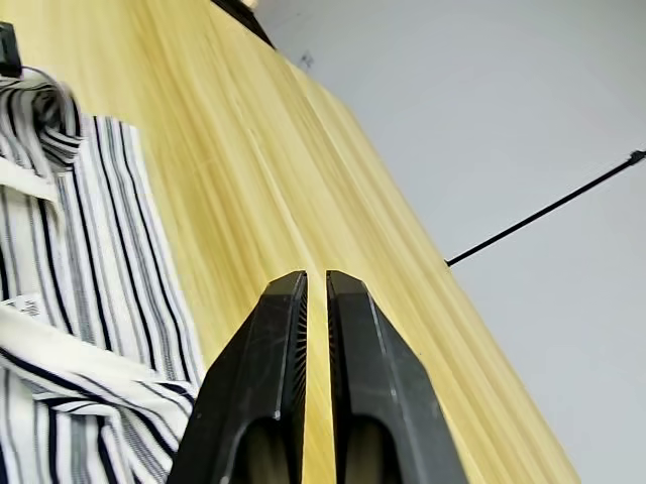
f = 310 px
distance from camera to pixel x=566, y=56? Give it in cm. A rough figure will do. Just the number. 104
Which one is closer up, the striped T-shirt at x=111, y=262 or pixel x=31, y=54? striped T-shirt at x=111, y=262
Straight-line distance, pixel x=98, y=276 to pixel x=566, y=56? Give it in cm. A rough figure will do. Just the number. 148
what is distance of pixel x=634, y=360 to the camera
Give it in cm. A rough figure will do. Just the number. 90
